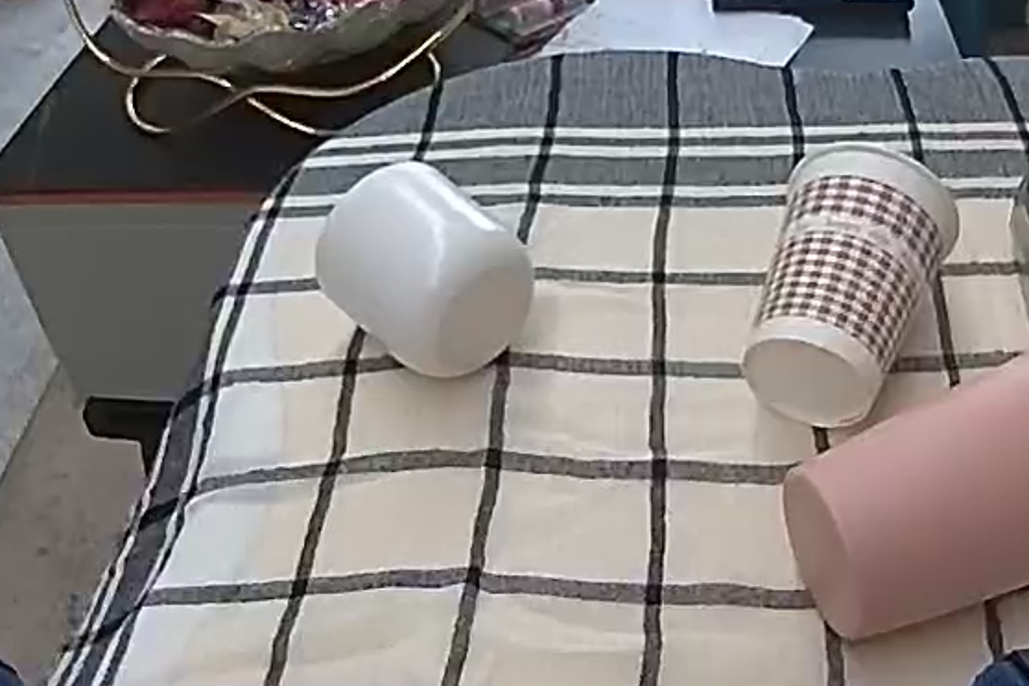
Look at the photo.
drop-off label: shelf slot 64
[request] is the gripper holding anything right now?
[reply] no, the gripper doesn't appear to be holding anything.
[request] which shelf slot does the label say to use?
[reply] slot 64
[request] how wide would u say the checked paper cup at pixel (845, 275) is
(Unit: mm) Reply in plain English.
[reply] The breadth of the checked paper cup at pixel (845, 275) is about 61 millimeters.
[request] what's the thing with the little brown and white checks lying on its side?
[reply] it's a paper cup.
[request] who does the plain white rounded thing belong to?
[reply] i can't tell from the photo who owns it.
